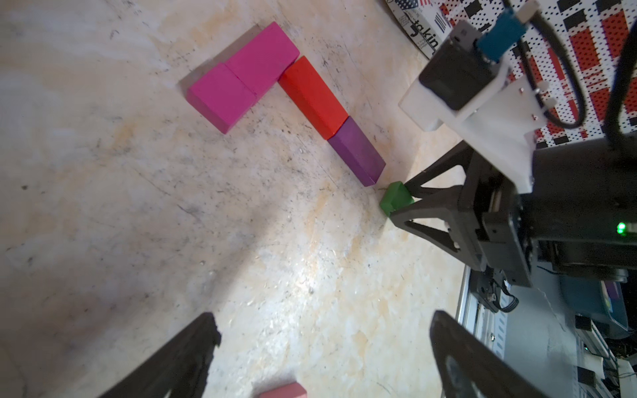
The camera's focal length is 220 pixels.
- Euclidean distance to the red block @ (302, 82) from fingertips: 16.2 centimetres
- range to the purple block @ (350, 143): 20.1 centimetres
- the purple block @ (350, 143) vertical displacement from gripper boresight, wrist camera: Up: 3.8 centimetres
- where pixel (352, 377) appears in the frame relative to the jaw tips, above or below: Below
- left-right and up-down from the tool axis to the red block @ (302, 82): Left: 1.5 centimetres; up: 8.4 centimetres
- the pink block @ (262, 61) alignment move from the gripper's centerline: Left: 4.2 centimetres; up: 9.7 centimetres
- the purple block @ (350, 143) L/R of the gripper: Right
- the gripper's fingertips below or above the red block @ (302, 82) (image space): Below
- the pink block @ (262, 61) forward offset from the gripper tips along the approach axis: 12.2 centimetres
